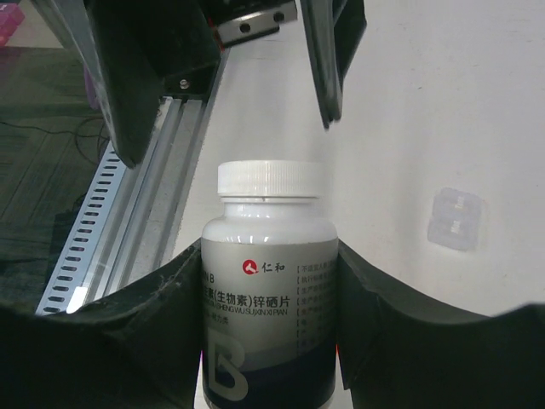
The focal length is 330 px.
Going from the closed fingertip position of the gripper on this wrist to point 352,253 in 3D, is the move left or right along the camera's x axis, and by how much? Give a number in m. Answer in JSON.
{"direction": "right", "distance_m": 0.031}

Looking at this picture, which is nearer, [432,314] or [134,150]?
[432,314]

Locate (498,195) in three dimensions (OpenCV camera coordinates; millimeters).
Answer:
(246, -12, 360)

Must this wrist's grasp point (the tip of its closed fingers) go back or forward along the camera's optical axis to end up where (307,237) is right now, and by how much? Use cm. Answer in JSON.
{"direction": "back", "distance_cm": 4.3}

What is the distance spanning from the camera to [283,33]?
50.7 cm

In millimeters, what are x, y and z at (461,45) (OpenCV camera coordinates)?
(269, -231, 470)

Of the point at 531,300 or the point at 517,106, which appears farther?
the point at 517,106

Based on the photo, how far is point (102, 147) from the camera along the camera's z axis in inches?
17.22

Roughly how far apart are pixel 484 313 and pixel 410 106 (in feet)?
0.85

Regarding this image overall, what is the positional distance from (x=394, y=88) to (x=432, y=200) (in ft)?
0.56

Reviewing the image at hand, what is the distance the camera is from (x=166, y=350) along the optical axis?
8.3 cm

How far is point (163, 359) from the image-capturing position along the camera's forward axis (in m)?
0.08

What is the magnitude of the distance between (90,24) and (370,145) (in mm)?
325

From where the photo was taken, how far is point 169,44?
0.18 meters

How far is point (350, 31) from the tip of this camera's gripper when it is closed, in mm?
114

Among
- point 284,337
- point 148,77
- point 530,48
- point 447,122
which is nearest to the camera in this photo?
point 284,337

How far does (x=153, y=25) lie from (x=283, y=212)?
13.9 cm

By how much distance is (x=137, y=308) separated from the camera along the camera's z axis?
0.07m

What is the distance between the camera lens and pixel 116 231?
37.4cm

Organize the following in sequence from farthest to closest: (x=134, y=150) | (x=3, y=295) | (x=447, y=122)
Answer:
(x=447, y=122), (x=3, y=295), (x=134, y=150)

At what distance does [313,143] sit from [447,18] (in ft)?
1.03

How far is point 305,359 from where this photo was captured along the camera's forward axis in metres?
0.10

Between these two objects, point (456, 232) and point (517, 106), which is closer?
point (456, 232)

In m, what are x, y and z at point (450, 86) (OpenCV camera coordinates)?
(0.234, -0.160, 0.436)

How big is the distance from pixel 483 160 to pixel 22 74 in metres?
0.67

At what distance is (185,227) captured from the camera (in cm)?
36.6

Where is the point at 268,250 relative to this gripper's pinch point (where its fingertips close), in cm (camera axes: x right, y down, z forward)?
(0.0, -0.4, -4.8)
